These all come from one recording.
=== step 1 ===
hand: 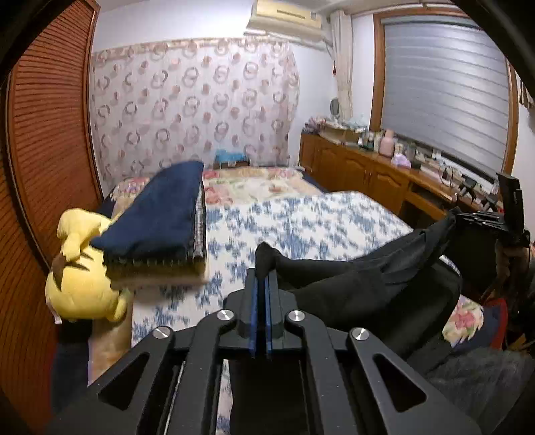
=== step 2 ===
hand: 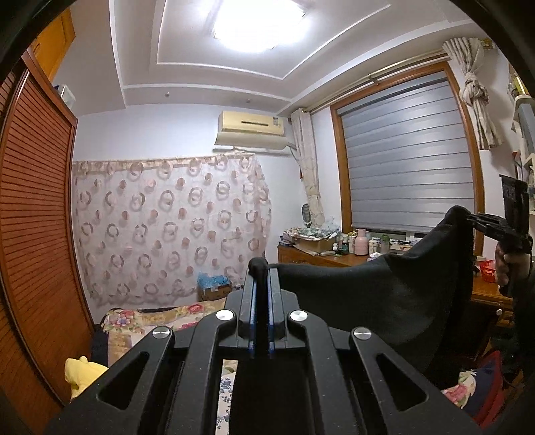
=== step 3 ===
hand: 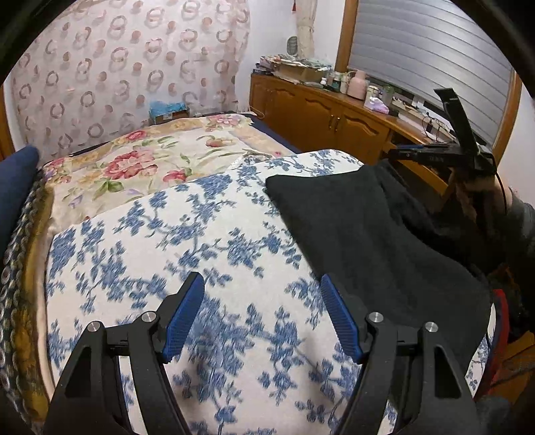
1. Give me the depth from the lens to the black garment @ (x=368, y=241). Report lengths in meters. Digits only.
0.199
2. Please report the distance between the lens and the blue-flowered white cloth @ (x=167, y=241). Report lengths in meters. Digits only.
0.182
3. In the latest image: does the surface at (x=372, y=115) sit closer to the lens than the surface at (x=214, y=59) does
yes
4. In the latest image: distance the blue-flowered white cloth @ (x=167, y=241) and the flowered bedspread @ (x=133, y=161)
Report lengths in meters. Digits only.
0.767
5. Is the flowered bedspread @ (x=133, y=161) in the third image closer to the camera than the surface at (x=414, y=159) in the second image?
yes
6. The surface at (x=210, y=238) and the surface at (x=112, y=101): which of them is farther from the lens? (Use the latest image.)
surface at (x=112, y=101)
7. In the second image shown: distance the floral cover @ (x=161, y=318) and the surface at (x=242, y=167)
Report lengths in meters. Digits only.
1.691
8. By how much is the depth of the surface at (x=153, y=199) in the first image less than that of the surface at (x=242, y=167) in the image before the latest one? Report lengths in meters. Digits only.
1.863
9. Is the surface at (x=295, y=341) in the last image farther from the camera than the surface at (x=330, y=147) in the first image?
no
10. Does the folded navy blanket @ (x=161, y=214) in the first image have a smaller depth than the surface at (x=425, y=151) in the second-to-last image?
yes
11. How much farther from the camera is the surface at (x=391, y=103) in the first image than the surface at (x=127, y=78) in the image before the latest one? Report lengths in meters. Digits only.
0.234
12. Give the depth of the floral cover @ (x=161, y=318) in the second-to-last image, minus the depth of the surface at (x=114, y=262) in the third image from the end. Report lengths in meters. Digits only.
0.945
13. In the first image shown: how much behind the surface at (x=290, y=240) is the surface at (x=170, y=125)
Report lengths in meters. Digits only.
1.265
